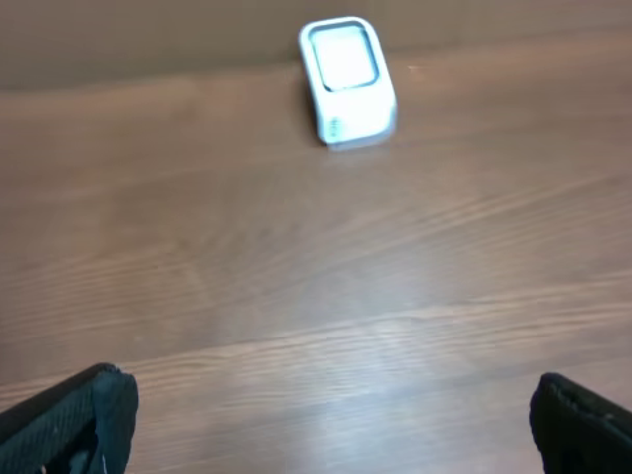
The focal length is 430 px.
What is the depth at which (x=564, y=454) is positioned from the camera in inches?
3.26

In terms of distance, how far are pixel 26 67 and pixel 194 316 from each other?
1.384 feet

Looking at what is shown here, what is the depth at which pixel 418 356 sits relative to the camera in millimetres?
422

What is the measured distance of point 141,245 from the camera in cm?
47.4

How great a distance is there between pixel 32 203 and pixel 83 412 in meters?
0.51

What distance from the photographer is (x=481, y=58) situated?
60.9 cm

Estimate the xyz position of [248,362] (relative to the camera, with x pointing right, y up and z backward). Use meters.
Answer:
(-0.066, -0.123, -0.419)

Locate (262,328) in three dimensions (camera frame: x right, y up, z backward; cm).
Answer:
(-5.4, -9.3, -43.4)

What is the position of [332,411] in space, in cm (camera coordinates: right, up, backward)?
(1.6, -16.4, -40.0)

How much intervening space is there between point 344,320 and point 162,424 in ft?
0.64

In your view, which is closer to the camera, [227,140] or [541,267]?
[541,267]

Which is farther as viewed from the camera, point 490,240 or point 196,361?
point 490,240

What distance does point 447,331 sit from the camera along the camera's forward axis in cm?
43.4

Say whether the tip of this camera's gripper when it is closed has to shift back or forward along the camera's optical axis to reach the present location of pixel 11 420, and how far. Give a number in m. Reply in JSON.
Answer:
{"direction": "back", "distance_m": 0.028}

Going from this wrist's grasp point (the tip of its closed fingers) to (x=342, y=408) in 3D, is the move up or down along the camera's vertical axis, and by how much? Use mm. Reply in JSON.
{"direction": "down", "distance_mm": 128}

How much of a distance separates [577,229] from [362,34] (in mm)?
340

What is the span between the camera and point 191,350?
1.391 feet

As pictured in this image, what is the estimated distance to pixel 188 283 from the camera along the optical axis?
455 millimetres

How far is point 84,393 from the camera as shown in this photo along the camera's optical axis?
82 millimetres

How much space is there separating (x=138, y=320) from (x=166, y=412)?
96mm

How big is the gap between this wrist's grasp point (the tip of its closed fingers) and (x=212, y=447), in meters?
0.34

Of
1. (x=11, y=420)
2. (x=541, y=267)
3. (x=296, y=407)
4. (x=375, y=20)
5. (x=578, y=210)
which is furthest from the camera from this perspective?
(x=375, y=20)

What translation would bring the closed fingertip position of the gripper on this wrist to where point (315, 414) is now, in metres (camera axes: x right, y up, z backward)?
(-0.002, -0.132, -0.303)

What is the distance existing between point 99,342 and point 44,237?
0.14 m

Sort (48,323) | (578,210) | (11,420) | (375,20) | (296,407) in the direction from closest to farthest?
(11,420)
(296,407)
(48,323)
(578,210)
(375,20)

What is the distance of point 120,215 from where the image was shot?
0.49 m

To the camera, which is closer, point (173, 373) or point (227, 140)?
point (173, 373)
